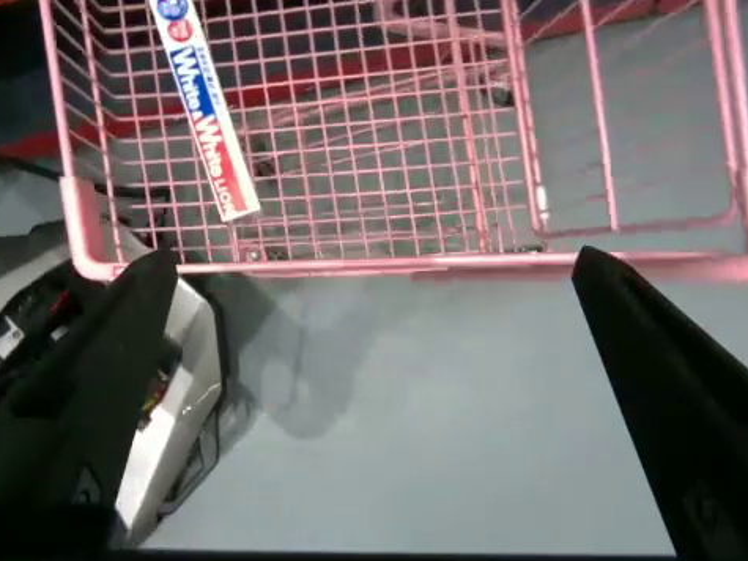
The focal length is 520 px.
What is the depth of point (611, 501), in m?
1.061
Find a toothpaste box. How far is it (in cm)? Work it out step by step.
Position in the image: (178, 22)
Opposite edges: (186, 111), (224, 99)
Apparent span = sqrt((224 - 186)^2 + (111 - 99)^2) = 40 px
True span ≈ 3.5 cm
Depth = focal length * true span / apparent span = 520 * 3.5 / 40 = 45.5 cm
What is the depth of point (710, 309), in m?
1.067
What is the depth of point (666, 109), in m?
1.063
